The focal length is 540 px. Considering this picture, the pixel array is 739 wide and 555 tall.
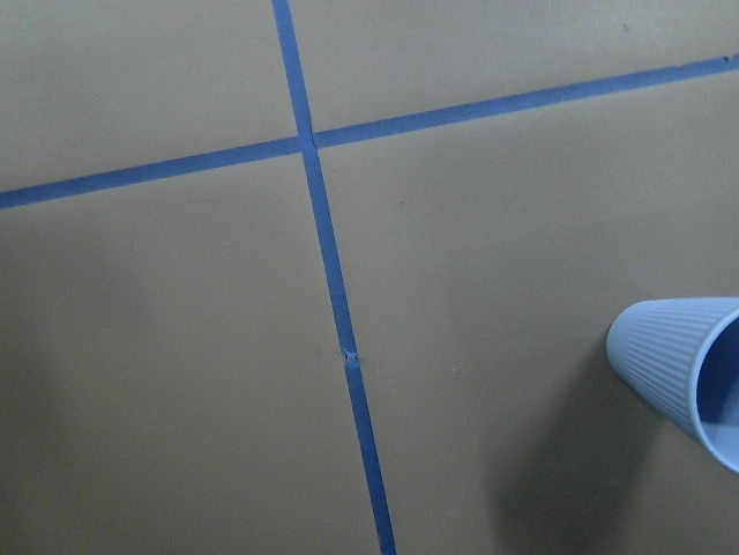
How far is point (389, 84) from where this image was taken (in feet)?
1.08

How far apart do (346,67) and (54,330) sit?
24.3cm

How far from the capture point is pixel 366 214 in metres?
0.33

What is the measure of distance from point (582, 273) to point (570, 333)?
39 mm

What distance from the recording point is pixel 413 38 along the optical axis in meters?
0.33

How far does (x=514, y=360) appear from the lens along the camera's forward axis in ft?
1.12

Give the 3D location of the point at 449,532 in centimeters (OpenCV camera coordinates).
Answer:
(5.2, 16.3, 34.7)

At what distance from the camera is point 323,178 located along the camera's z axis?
333 mm

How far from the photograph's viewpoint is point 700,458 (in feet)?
1.14

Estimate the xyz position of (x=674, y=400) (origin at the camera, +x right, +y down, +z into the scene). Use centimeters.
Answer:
(14.0, 5.5, 24.6)

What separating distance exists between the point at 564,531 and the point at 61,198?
0.38 metres

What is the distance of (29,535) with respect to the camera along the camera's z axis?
0.34 meters

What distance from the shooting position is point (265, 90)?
0.33 meters

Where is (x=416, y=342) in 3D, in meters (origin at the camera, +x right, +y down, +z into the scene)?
(0.029, 0.039, 0.340)

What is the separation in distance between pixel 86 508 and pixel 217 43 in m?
0.30

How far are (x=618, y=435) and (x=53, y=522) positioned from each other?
366 mm

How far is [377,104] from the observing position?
331 millimetres

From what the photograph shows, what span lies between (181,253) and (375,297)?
12.3 centimetres
